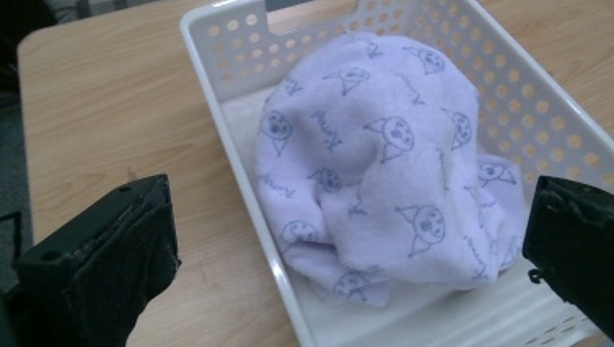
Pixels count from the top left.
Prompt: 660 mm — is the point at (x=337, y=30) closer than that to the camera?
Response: yes

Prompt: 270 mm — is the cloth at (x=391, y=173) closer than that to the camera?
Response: yes

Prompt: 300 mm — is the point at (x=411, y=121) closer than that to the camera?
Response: yes

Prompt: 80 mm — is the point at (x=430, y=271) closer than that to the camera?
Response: no

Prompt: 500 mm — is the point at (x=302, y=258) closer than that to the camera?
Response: yes

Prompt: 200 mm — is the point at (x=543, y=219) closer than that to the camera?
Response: yes

